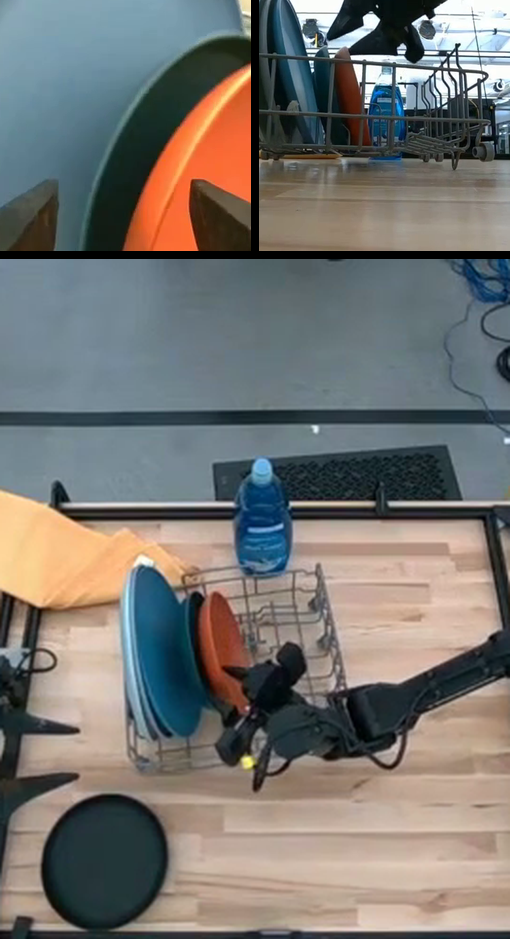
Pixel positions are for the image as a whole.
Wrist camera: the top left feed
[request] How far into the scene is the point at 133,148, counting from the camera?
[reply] approximately 14.7 centimeters
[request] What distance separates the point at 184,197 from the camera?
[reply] approximately 15.8 centimeters
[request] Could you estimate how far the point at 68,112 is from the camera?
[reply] approximately 17.8 centimeters
